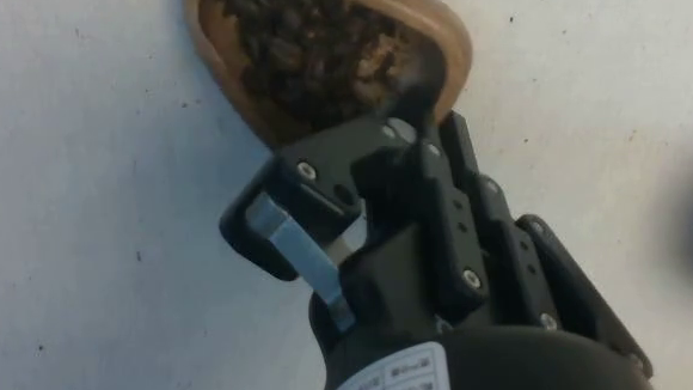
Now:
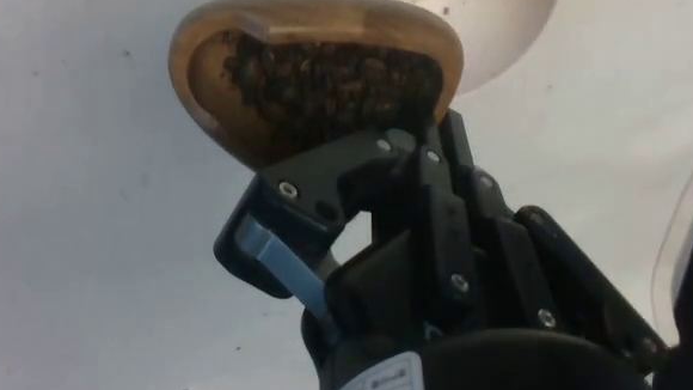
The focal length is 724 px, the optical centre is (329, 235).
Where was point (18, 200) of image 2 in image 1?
[228, 365]
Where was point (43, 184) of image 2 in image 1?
[267, 352]
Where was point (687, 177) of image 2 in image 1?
out of view
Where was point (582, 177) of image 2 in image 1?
out of view
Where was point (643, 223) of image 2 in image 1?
out of view
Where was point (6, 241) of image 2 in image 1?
out of view
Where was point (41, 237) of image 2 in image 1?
out of view
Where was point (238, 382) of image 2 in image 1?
out of view
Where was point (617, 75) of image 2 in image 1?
out of view
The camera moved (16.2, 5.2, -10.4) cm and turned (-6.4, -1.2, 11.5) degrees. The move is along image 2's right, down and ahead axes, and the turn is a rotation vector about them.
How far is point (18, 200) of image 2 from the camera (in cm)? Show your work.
Match in image 1: (228, 365)
Lens distortion: small
Without the rotation = (228, 365) rotated by (6.4, 1.2, -11.5) degrees = (264, 299)
Shift in x = 264 - 18 = 246 px
Pixels from centre = 264 - 329 = -65 px
Depth = (focal length * move right - pixels from centre * move ahead) / shift = (724 * 16.2 - (-65) * (-10.4)) / 246 = (11728.8 - 676) / 246 = 11052.8 / 246 = 44.9 cm
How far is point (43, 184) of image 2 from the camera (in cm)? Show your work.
Match in image 1: (267, 352)
Lens distortion: small
Without the rotation = (267, 352) rotated by (6.4, 1.2, -11.5) degrees = (299, 279)
Shift in x = 299 - 43 = 256 px
Pixels from centre = 299 - 329 = -30 px
Depth = (focal length * move right - pixels from centre * move ahead) / shift = (724 * 16.2 - (-30) * (-10.4)) / 256 = (11728.8 - 312) / 256 = 11416.8 / 256 = 44.6 cm
